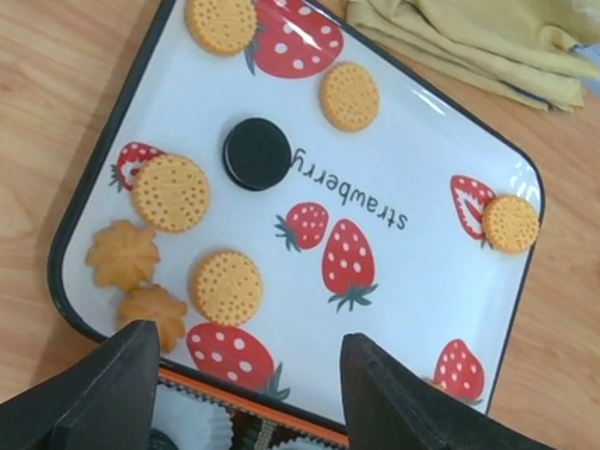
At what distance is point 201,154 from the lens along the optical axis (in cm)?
38.8

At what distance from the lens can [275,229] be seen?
1.352 ft

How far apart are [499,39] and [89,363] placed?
0.459 meters

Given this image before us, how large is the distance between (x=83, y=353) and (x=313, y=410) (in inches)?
6.42

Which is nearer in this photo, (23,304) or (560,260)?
(23,304)

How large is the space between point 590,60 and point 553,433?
0.324m

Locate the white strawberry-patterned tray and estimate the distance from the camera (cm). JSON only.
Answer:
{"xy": [426, 279], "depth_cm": 47.7}

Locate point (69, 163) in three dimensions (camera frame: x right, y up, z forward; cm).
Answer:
(-13.6, 3.6, 34.8)

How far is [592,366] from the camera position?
0.579 meters

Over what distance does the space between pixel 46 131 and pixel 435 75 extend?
0.305 meters

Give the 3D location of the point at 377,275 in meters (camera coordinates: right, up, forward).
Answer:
(0.056, -0.038, 0.454)

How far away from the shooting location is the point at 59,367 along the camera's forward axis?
33.4 centimetres

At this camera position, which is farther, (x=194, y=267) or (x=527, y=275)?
(x=527, y=275)

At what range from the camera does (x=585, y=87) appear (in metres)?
0.601

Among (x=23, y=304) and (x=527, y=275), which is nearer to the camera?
(x=23, y=304)

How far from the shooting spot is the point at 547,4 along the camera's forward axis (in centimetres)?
51.1

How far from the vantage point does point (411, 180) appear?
47.6 cm

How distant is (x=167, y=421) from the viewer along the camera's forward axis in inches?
14.00
